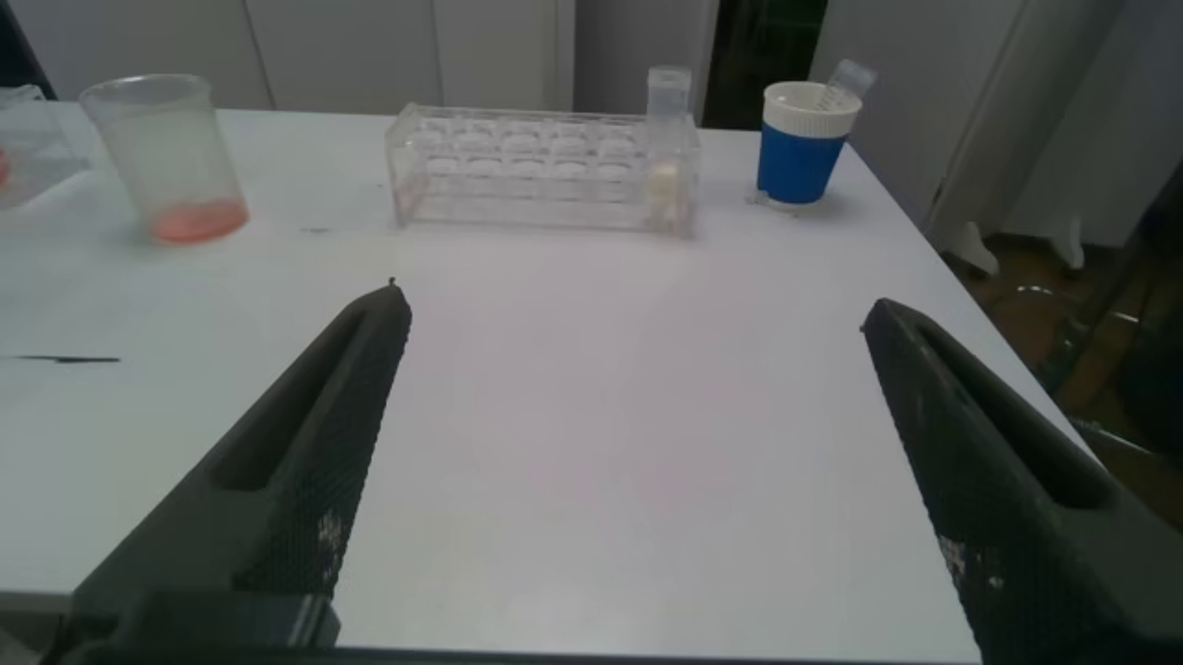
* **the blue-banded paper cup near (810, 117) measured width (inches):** 2.5
